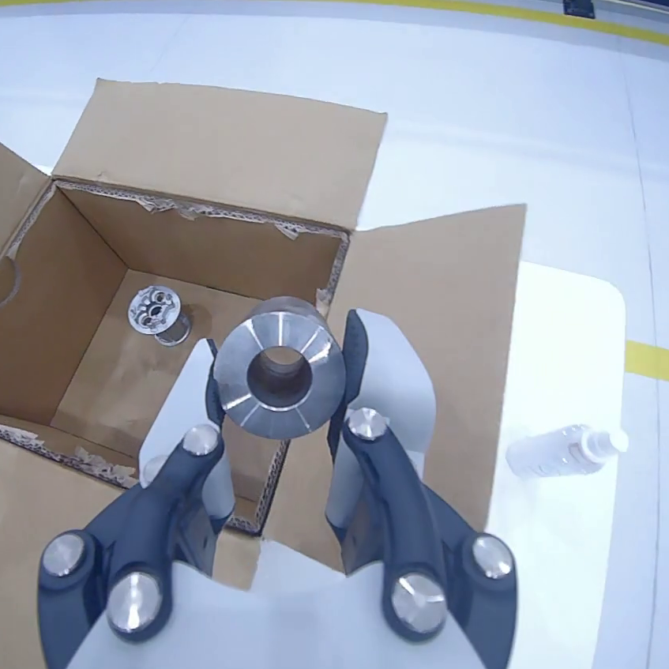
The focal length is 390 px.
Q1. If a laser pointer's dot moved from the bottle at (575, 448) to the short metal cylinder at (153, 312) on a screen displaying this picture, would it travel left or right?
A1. left

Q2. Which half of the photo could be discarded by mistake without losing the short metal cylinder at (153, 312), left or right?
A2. right

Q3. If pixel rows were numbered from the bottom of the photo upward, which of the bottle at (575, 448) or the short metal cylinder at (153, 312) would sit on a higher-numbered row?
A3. the short metal cylinder

